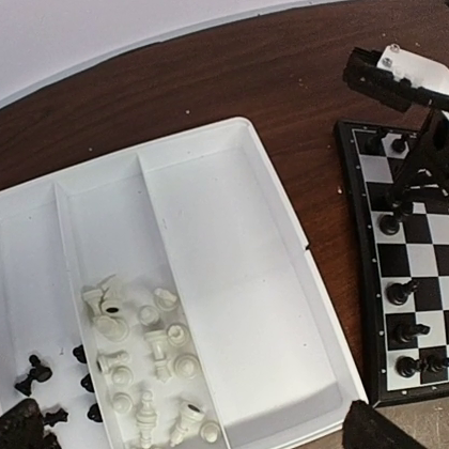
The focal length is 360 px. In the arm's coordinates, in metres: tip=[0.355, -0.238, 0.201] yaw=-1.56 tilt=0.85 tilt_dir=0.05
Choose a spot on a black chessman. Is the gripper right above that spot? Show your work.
Black chessman: at (39, 372)
Going straight down, the gripper lands at: (203, 404)
Error right in the image ~ -0.135 m
Error up in the image ~ 0.018 m
Image right, in the arm's axes = (cos(yaw), sin(yaw)) = (cos(-1.56), sin(-1.56)) = (0.011, -1.000)
Image up, in the arm's axes = (-sin(yaw), cos(yaw)) = (1.000, 0.011)
Move = error right * image right + error up * image up = -0.135 * (0.011, -1.000) + 0.018 * (1.000, 0.011) = (0.017, 0.135) m
Target = tip + move = (0.355, -0.238) + (0.017, 0.135) = (0.372, -0.103) m
Length of the move = sqrt(0.017**2 + 0.135**2) = 0.136 m
Lined up (within 0.02 m)? 0.136 >= 0.02, so no
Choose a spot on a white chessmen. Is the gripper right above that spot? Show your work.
White chessmen: at (191, 416)
Going straight down, the gripper lands at: (203, 404)
Error right in the image ~ -0.008 m
Error up in the image ~ -0.009 m
Image right, in the arm's axes = (cos(yaw), sin(yaw)) = (cos(-1.56), sin(-1.56)) = (0.011, -1.000)
Image up, in the arm's axes = (-sin(yaw), cos(yaw)) = (1.000, 0.011)
Move = error right * image right + error up * image up = -0.008 * (0.011, -1.000) + (-0.009) * (1.000, 0.011) = (-0.009, 0.008) m
Target = tip + move = (0.355, -0.238) + (-0.009, 0.008) = (0.346, -0.230) m
Length of the move = sqrt((-0.009)**2 + 0.008**2) = 0.012 m
Lined up (within 0.02 m)? 0.012 < 0.02, so yes
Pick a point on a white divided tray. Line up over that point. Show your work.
White divided tray: at (186, 213)
Going straight down, the gripper lands at: (203, 404)
Error right in the image ~ -0.014 m
Error up in the image ~ 0.164 m
Image right, in the arm's axes = (cos(yaw), sin(yaw)) = (cos(-1.56), sin(-1.56)) = (0.011, -1.000)
Image up, in the arm's axes = (-sin(yaw), cos(yaw)) = (1.000, 0.011)
Move = error right * image right + error up * image up = -0.014 * (0.011, -1.000) + 0.164 * (1.000, 0.011) = (0.164, 0.016) m
Target = tip + move = (0.355, -0.238) + (0.164, 0.016) = (0.519, -0.222) m
Length of the move = sqrt(0.164**2 + 0.016**2) = 0.165 m
Lined up before moving (within 0.02 m)? 0.165 >= 0.02, so no
